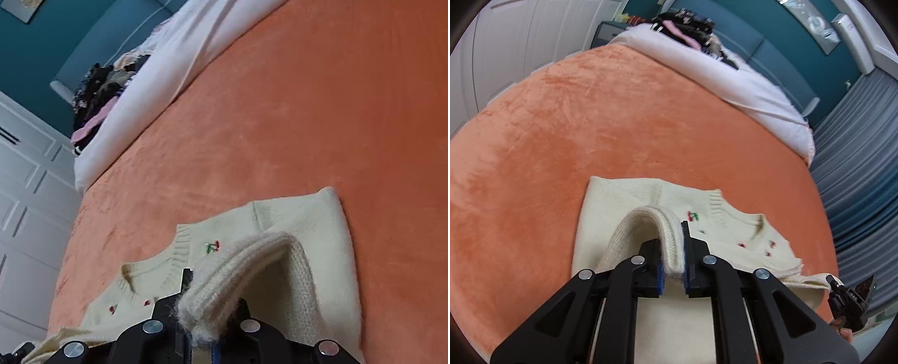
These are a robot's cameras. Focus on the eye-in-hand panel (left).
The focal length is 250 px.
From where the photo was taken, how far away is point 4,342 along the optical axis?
0.684m

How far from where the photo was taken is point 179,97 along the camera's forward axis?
2.753 feet

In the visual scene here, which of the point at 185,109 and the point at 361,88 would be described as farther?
the point at 185,109

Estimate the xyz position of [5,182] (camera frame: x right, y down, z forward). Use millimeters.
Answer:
(-1432, -57, 1222)

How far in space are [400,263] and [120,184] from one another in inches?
28.79

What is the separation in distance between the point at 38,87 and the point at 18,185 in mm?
886

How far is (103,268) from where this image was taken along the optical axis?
478 millimetres

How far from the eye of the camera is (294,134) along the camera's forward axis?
1.065 feet

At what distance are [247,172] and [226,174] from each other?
0.040 meters

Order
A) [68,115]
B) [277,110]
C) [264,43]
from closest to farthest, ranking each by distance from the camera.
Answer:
[277,110]
[264,43]
[68,115]

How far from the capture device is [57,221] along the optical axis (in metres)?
1.448

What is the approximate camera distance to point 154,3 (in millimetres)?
1336

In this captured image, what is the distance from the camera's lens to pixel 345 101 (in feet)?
0.964

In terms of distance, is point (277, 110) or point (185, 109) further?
point (185, 109)

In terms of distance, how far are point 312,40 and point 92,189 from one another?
3.126ft

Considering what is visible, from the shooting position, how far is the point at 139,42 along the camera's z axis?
4.766ft

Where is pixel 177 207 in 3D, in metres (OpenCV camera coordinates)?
(-0.078, 0.042, 0.413)

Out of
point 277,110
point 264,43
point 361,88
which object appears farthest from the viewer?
point 264,43

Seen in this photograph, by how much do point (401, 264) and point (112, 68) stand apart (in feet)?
4.847

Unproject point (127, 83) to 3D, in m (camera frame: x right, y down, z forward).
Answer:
(-0.427, -0.463, 1.044)

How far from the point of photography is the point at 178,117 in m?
0.709

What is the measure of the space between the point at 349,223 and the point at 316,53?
0.357 metres
